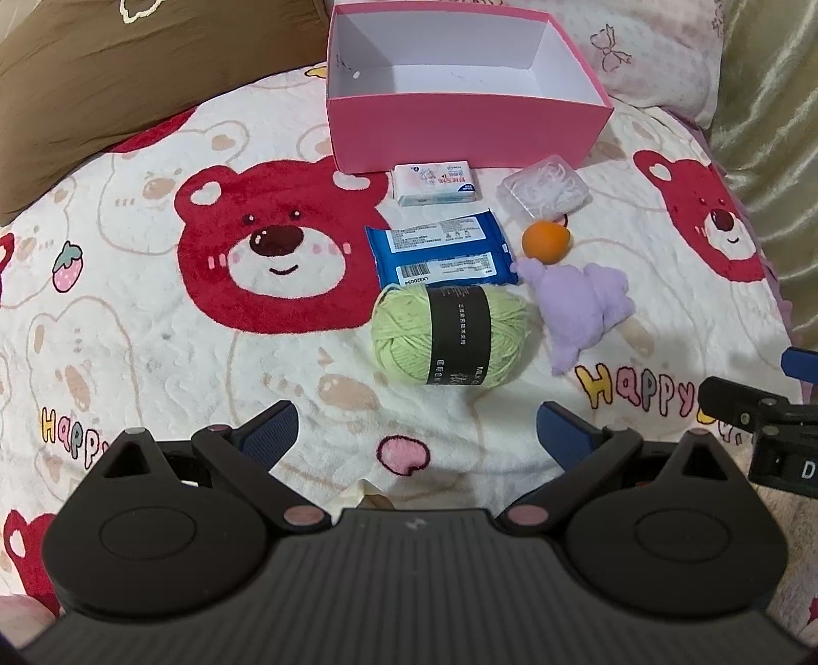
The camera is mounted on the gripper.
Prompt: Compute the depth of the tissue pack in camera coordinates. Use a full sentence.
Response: Looking through the camera, the tissue pack is about 37.1 cm away.

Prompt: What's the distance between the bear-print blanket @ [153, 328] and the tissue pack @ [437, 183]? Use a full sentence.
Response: The bear-print blanket and the tissue pack are 32.0 cm apart.

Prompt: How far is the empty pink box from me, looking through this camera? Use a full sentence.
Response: In camera coordinates, the empty pink box has a depth of 33.6 cm.

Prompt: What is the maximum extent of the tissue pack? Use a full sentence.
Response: In the real world, the longest dimension of the tissue pack is about 8.4 cm.

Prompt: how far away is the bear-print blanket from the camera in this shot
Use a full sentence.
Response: The bear-print blanket has a depth from the camera of 31.2 cm.

